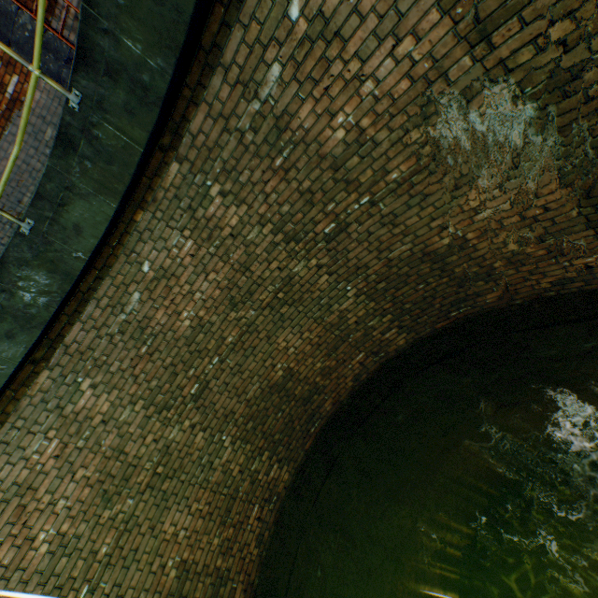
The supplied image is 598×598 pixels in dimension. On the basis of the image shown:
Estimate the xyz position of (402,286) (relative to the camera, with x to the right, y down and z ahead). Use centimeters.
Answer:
(139, -17, 401)

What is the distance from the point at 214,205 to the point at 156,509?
14.0 ft

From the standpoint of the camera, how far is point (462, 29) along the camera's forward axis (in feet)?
6.19

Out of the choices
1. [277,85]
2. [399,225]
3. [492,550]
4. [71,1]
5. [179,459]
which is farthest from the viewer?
[492,550]

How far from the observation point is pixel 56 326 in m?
3.78

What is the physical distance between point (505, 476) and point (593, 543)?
1.70m

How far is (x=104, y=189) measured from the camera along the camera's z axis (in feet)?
10.1

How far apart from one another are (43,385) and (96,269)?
162 centimetres

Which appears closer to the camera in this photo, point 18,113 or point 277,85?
point 277,85

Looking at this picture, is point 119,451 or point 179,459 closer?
point 119,451

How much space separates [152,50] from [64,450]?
4.56 metres

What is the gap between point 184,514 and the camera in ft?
14.4

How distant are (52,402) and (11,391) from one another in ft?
1.44

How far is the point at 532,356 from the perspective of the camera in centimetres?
454

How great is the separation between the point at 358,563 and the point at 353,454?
2.10 metres

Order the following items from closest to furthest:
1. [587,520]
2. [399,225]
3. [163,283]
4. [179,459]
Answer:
1. [399,225]
2. [163,283]
3. [179,459]
4. [587,520]

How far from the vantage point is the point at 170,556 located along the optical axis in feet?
13.8

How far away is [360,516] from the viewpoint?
5.85 metres

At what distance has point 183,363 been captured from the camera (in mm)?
4379

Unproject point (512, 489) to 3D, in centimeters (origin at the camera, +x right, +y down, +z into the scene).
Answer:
(509, 453, 713)

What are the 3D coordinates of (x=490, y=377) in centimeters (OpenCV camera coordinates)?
(325, 134, 508)

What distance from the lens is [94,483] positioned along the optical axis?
12.9ft

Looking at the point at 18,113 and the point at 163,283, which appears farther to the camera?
the point at 18,113
